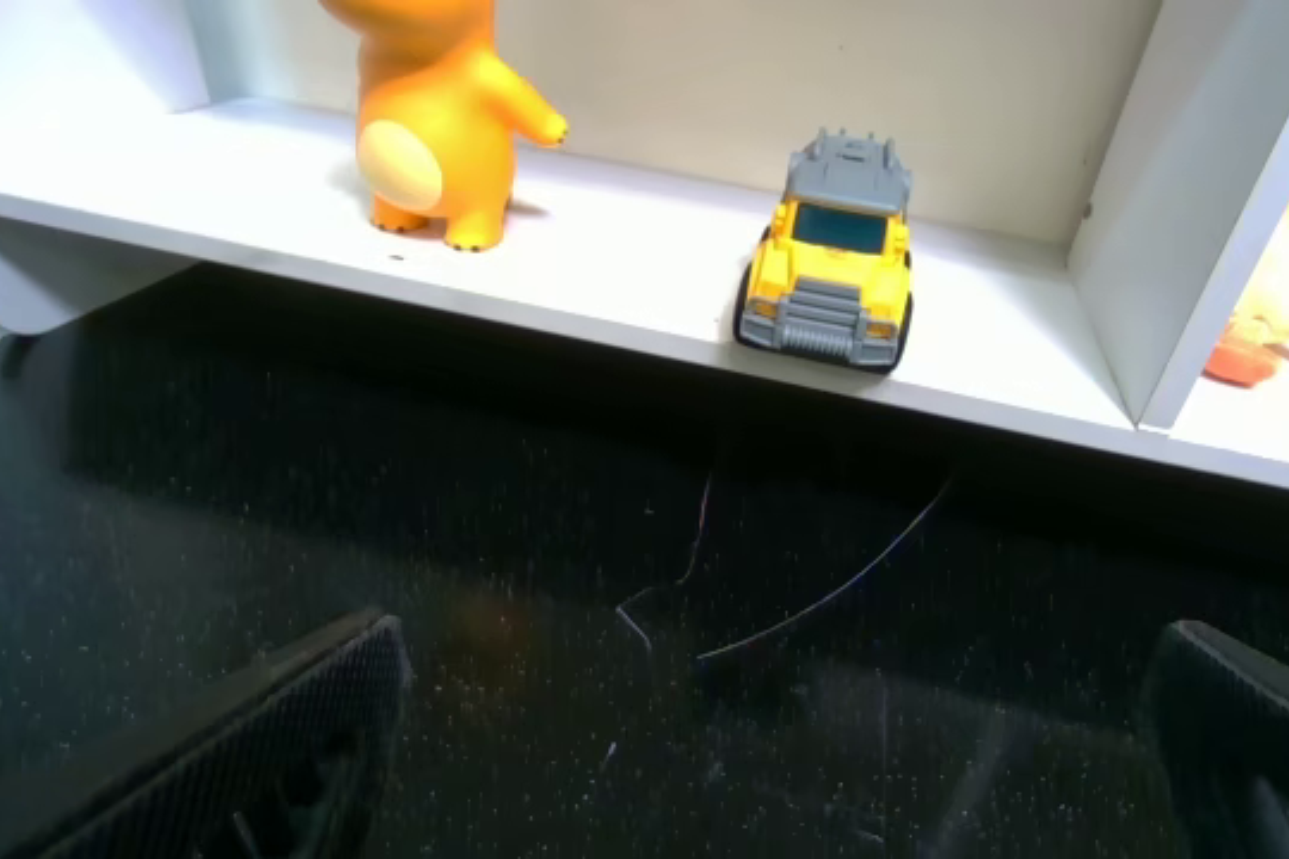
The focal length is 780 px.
If this photo were rotated 180 degrees, would the orange plush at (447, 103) end up right of centre? Format: JSON
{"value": "yes"}
Seen from the camera, does reaching the orange plush from its left put the hand between the yellow toy truck and the orange plush? Format: JSON
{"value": "no"}
Scanning upward from the bottom edge of the image, which of the yellow toy truck or the orange plush do you hit last? Format: JSON
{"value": "the orange plush"}
Reading the picture upward from its lower edge, which comes last, the yellow toy truck or the orange plush? Format: JSON
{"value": "the orange plush"}
